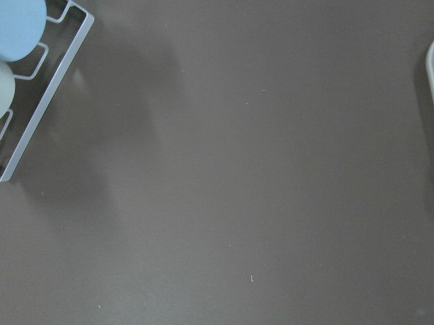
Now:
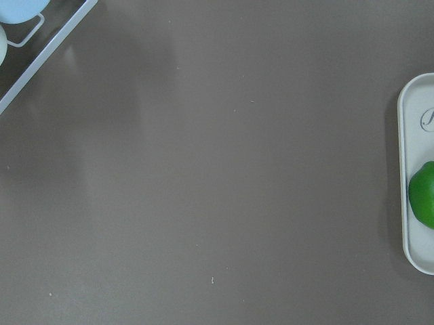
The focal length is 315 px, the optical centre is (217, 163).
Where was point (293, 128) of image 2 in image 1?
[312, 111]
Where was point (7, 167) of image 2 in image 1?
[42, 193]
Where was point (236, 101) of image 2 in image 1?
[246, 93]
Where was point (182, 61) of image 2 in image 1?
[186, 62]
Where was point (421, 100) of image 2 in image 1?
out of view
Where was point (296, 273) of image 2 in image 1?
[337, 262]
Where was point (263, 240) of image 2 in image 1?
[297, 232]
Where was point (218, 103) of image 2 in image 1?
[229, 98]
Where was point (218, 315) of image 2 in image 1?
[261, 312]
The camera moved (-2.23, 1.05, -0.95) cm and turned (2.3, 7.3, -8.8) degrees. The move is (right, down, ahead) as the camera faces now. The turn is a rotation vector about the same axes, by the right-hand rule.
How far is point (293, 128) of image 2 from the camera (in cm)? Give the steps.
Same point in image 1: (312, 111)
Lens distortion: small
Without the rotation = (312, 111) rotated by (-2.3, -7.3, 8.8) degrees = (275, 137)
Parallax in x = 275 - 293 = -18 px
Pixels from centre = 275 - 217 = 58 px
Depth = (focal length * move right - pixels from centre * move ahead) / parallax = (315 * (-2.23) - 58 * (-0.95)) / (-18) = (-702.45 - (-55.1)) / (-18) = -647.35 / (-18) = 36.0 cm
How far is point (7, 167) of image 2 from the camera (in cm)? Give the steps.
Same point in image 1: (42, 193)
Lens distortion: small
Without the rotation = (42, 193) rotated by (-2.3, -7.3, 8.8) degrees = (-19, 176)
Parallax in x = -19 - 7 = -26 px
Pixels from centre = -19 - 217 = -236 px
Depth = (focal length * move right - pixels from centre * move ahead) / parallax = (315 * (-2.23) - (-236) * (-0.95)) / (-26) = (-702.45 - 224.2) / (-26) = -926.65 / (-26) = 35.6 cm
